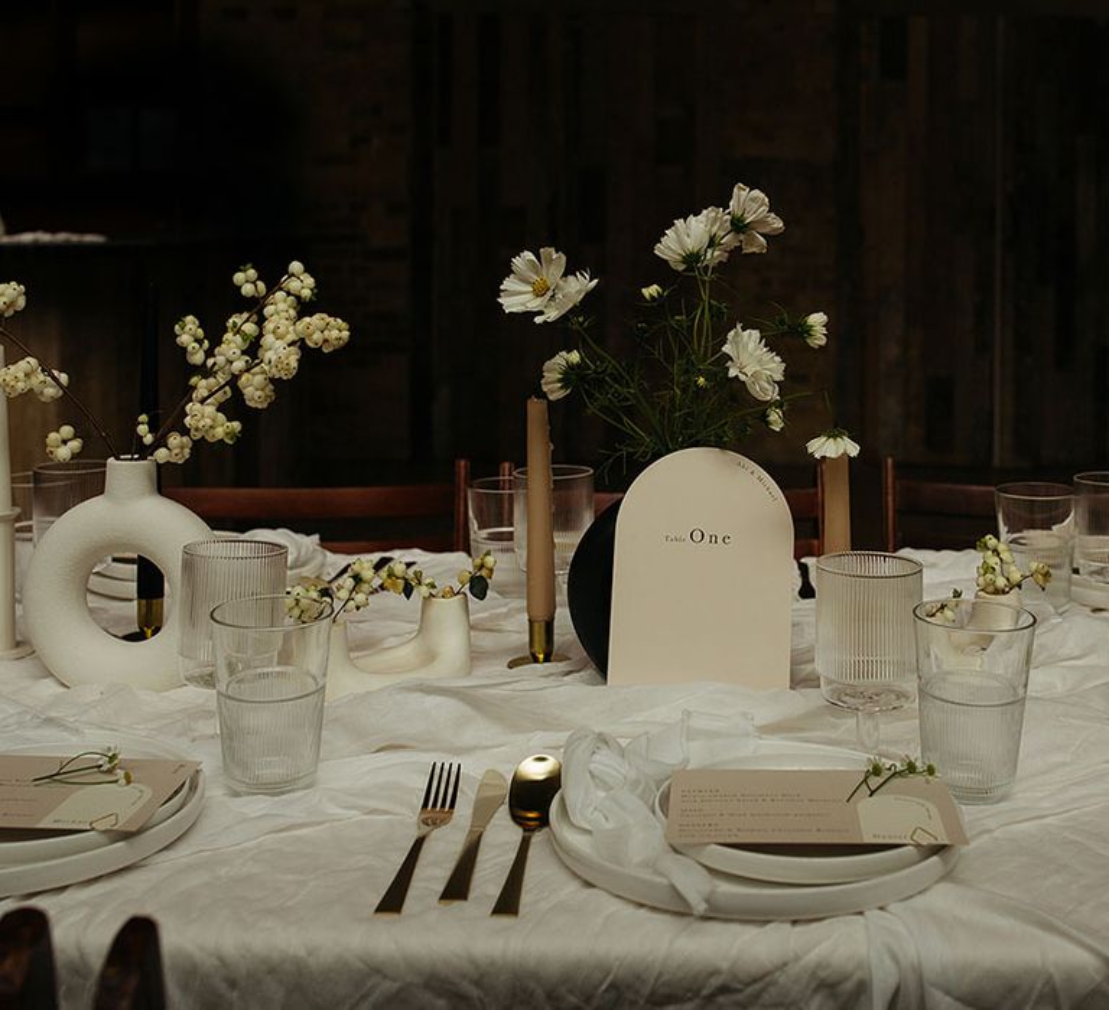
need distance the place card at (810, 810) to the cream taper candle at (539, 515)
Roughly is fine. approx 0.5 meters
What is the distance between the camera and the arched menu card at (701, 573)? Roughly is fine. Close to 1.9 meters.
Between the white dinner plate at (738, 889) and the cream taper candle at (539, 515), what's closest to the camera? The white dinner plate is closer.
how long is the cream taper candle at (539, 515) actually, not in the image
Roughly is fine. It comes to about 0.2 meters.
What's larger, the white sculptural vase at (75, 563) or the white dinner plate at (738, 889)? Going with the white dinner plate.
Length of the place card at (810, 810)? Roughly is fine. 0.2 meters end to end.
